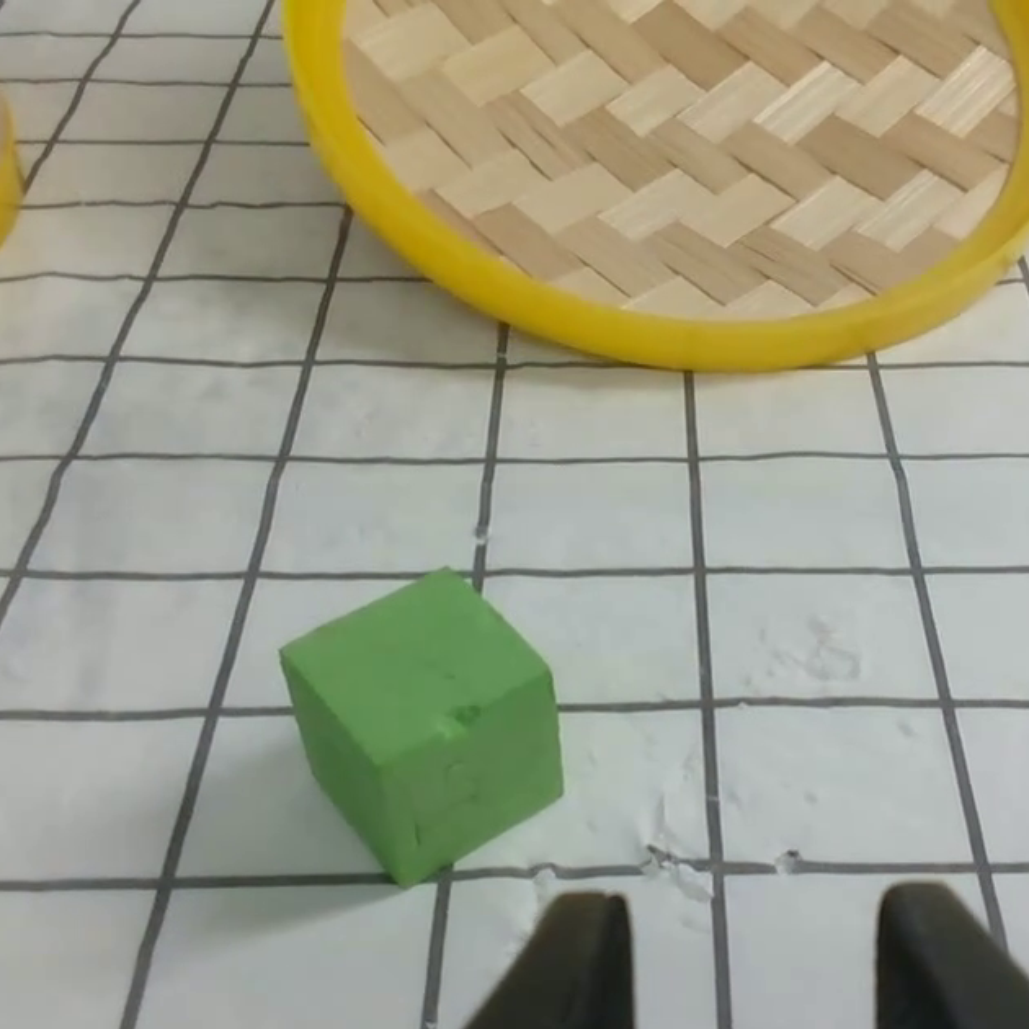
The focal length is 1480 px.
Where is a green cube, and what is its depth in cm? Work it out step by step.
Pixel: (423, 699)
Opposite edges: (363, 606), (498, 836)
Apparent size = sqrt((498 - 363)^2 + (836 - 606)^2) = 267 px
Physical size: about 4.7 cm
Depth = focal length * physical size / apparent size = 1480 * 4.7 / 267 = 26.1 cm
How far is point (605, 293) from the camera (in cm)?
38.4
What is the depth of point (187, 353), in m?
0.38
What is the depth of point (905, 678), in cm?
30.1
